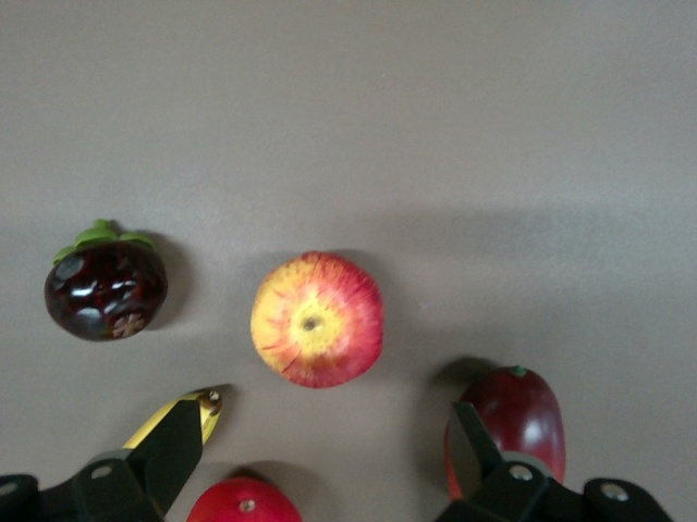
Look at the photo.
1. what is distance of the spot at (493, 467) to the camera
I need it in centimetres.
11.4cm
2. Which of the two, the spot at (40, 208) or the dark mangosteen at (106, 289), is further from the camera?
the spot at (40, 208)
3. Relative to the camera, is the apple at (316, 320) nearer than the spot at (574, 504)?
nope
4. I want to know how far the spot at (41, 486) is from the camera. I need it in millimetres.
278mm
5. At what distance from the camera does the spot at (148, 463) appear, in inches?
4.5in
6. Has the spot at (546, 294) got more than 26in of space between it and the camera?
nope
